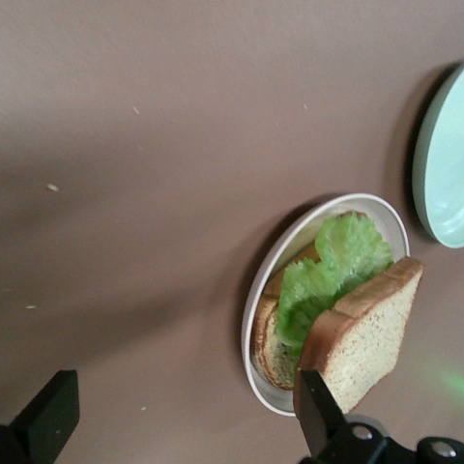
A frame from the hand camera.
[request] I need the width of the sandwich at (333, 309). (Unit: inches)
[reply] Around 5.7 inches, I'd say.
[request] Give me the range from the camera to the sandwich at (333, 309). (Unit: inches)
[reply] I'd say 10.6 inches.
